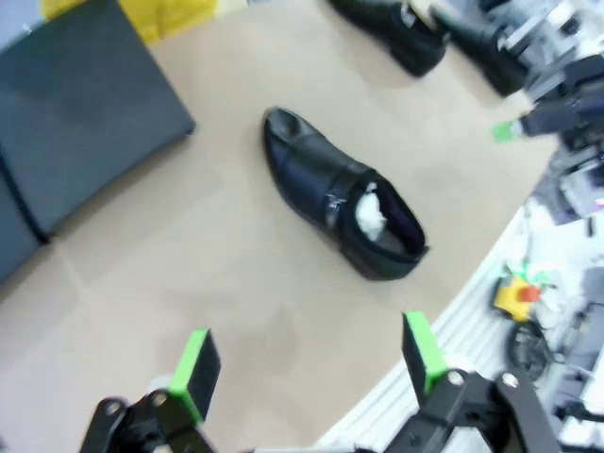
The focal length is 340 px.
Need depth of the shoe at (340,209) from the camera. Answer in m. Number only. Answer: 0.376
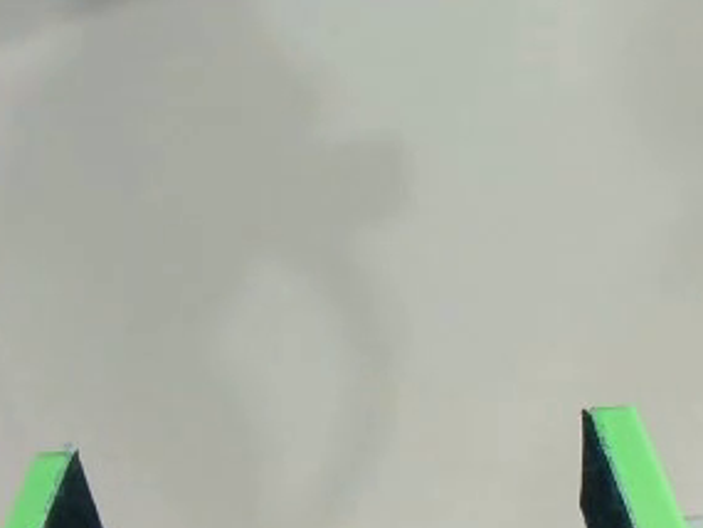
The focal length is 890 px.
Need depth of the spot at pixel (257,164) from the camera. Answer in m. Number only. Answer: 0.314
